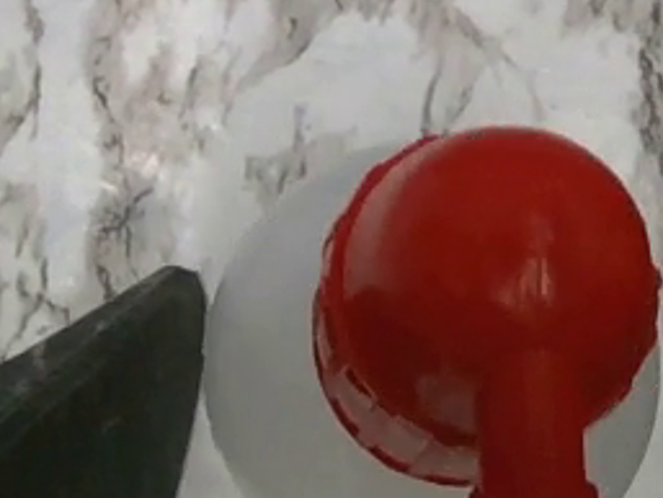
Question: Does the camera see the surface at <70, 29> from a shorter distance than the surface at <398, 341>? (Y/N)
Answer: N

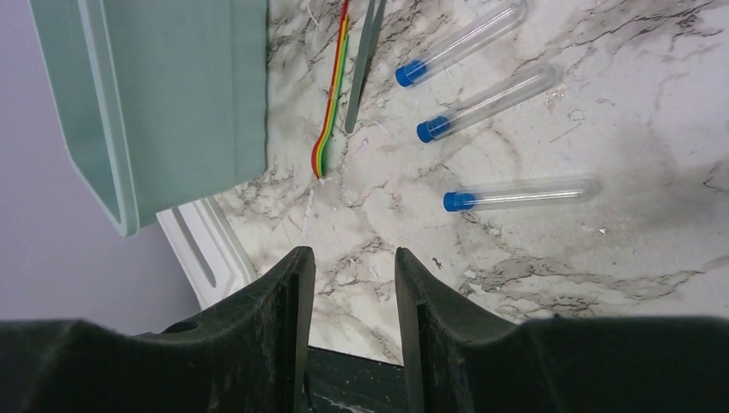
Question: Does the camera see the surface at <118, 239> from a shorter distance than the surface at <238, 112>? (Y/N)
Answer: N

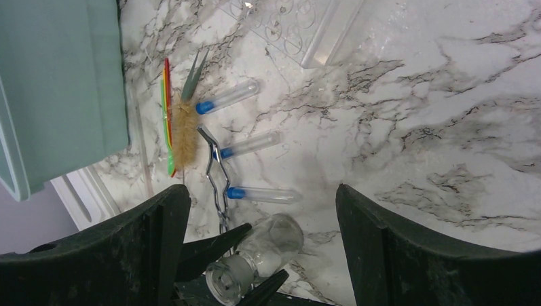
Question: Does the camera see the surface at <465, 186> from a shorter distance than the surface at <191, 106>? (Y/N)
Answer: Y

